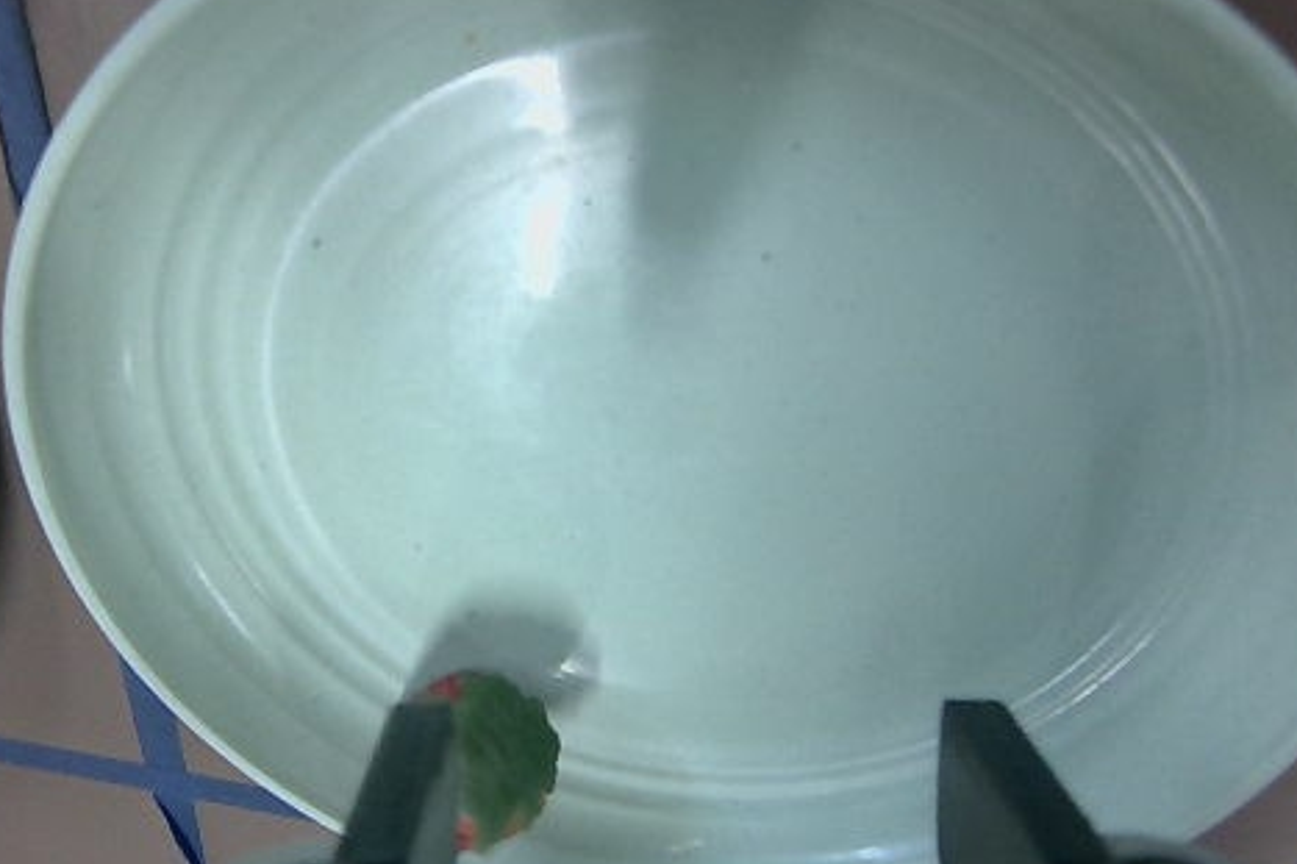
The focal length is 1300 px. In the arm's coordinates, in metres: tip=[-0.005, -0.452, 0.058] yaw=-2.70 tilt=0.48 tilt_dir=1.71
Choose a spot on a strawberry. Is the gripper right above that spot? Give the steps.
Strawberry: at (504, 757)
Where the gripper would land: (736, 475)
Offset right in the picture ≈ -0.036 m
Offset up in the picture ≈ -0.050 m
Picture right, in the arm's axes = (cos(yaw), sin(yaw)) = (cos(-2.70), sin(-2.70)) = (-0.904, -0.427)
Picture up, in the arm's axes = (-sin(yaw), cos(yaw)) = (0.427, -0.904)
Move = offset right × picture right + offset up × picture up = -0.036 × (-0.904, -0.427) + (-0.050) × (0.427, -0.904) = (0.011, 0.061) m
New position = tip + move = (-0.005, -0.452) + (0.011, 0.061) = (0.006, -0.391) m
Length of the move = √(0.011² + 0.061²) = 0.062 m
Lined up (within 0.02 m)? 0.062 ≥ 0.02, so no
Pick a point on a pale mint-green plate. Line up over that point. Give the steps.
Pale mint-green plate: at (806, 340)
Where the gripper would land: (736, 475)
Offset right in the picture ≈ 0.009 m
Offset up in the picture ≈ 0.026 m
Picture right, in the arm's axes = (cos(yaw), sin(yaw)) = (cos(-2.70), sin(-2.70)) = (-0.904, -0.427)
Picture up, in the arm's axes = (-sin(yaw), cos(yaw)) = (0.427, -0.904)
Move = offset right × picture right + offset up × picture up = 0.009 × (-0.904, -0.427) + 0.026 × (0.427, -0.904) = (0.003, -0.027) m
New position = tip + move = (-0.005, -0.452) + (0.003, -0.027) = (-0.002, -0.479) m
Length of the move = √(0.003² + (-0.027)²) = 0.027 m
Lined up before the move (within 0.02 m)? 0.027 ≥ 0.02, so no
